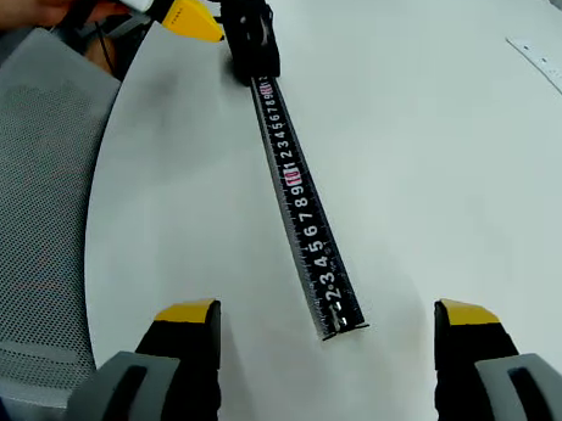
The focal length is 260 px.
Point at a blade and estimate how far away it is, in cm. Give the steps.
Position in the image: (300, 214)
Edge pixels: (282, 212), (319, 199)
Size in the image = √((319 − 282)² + (212 − 199)²) = 39 px
True size ≈ 2.5 cm
Depth = focal length × true size ÷ size in the image = 260 × 2.5 ÷ 39 = 16.7 cm
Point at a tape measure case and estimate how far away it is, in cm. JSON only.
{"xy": [251, 29], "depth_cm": 19.9}
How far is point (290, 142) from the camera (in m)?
0.187
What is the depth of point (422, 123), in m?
0.198
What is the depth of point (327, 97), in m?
0.220
